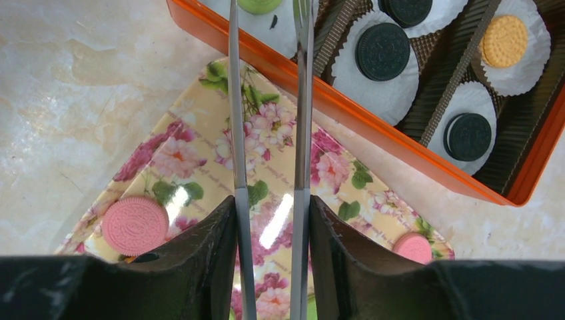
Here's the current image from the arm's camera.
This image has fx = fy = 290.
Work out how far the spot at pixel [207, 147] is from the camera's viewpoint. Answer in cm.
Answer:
22.2
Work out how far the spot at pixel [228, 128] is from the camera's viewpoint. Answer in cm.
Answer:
22.4
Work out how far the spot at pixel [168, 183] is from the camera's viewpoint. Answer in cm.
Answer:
21.8
